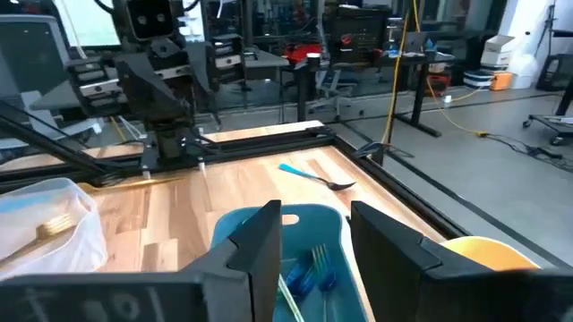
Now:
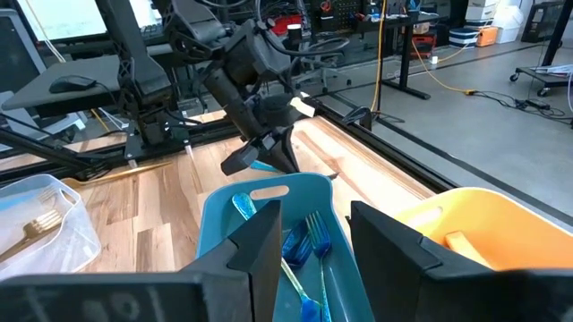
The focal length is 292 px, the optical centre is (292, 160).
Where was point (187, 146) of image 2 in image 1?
[201, 163]
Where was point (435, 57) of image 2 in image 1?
[449, 96]
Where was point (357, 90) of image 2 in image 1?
[369, 121]
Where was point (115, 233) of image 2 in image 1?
[123, 243]
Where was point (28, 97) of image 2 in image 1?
[54, 99]
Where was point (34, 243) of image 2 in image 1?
[45, 245]
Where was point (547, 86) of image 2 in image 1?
[560, 135]
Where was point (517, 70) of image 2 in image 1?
[530, 116]
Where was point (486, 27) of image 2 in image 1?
[501, 72]
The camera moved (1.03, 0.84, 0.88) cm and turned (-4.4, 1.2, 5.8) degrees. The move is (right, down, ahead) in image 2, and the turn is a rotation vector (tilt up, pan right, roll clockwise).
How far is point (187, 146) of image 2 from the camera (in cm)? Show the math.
Same point in image 1: (201, 163)
Lens distortion: small
With the camera's turn undone = (201, 163) rotated by (4.4, -1.2, -5.8) degrees = (194, 150)
Parallax in x = 194 − 187 = 7 px, too small to triangulate
Depth by eye ≈ 58.1 cm
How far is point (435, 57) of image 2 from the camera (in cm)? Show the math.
Same point in image 1: (449, 96)
Lens distortion: small
With the camera's turn undone = (449, 96) rotated by (4.4, -1.2, -5.8) degrees = (436, 57)
Parallax in x = 436 − 435 = 1 px, too small to triangulate
Depth by eye ≈ 398.5 cm
